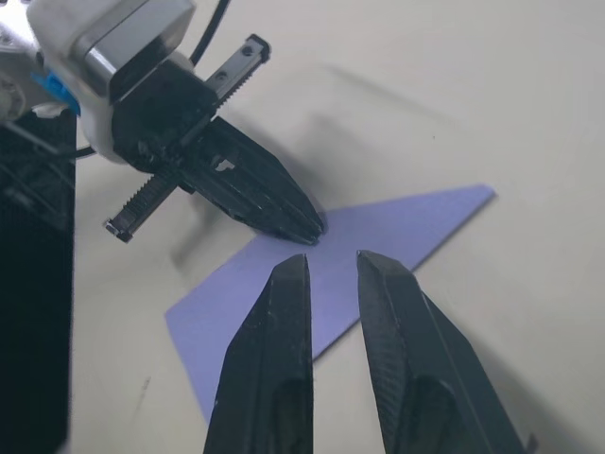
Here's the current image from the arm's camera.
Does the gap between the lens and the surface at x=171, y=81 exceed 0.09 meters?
yes
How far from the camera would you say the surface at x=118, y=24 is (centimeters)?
about 11.7 centimeters
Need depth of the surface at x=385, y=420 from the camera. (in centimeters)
about 7.1 centimeters
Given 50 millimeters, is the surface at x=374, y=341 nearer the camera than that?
no
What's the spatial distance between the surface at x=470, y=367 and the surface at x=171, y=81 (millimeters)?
about 168 millimeters
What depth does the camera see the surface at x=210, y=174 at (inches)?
about 6.9 inches
